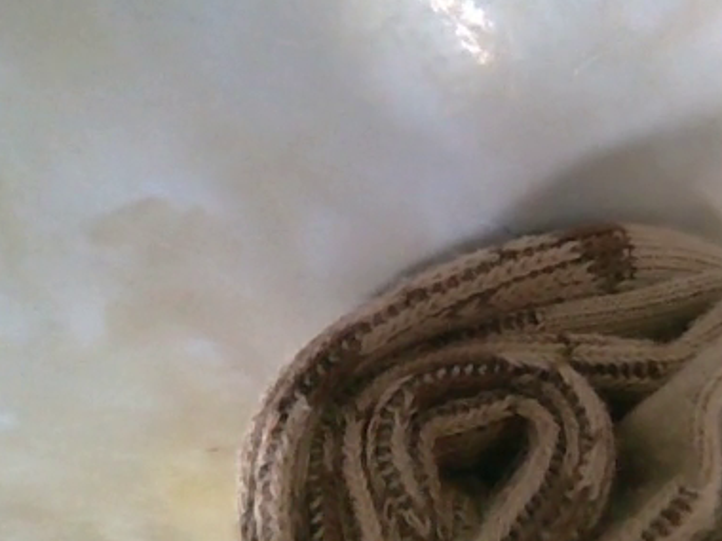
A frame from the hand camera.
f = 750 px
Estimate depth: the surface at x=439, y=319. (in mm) The estimated depth of the surface at x=439, y=319 from the camera is 76 mm.
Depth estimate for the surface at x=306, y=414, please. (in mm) From the viewpoint of this photo, the surface at x=306, y=414 is 71 mm away.
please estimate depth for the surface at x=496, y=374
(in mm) The estimated depth of the surface at x=496, y=374 from the camera is 73 mm.
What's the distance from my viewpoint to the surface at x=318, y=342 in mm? The distance between the lens and the surface at x=318, y=342 is 77 mm.
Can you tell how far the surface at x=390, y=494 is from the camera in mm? From the viewpoint of this photo, the surface at x=390, y=494 is 66 mm away.
